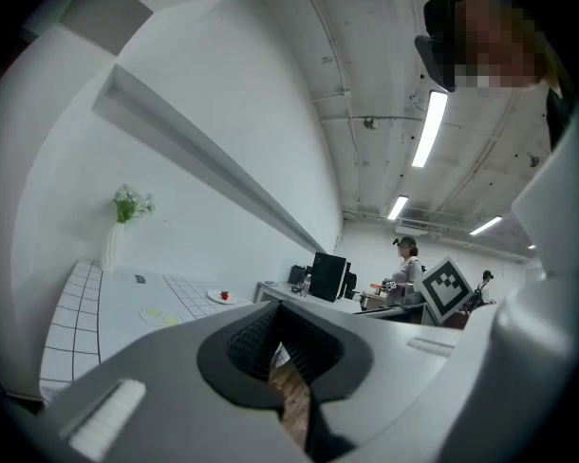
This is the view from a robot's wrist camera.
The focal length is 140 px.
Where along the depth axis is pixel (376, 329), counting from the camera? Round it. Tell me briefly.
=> Roughly 6 cm.
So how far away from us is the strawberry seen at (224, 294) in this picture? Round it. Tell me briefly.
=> Its depth is about 59 cm.
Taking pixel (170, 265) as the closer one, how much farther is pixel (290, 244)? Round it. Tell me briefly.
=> Approximately 105 cm.
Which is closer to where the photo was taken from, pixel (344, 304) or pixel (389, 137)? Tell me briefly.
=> That would be pixel (344, 304).
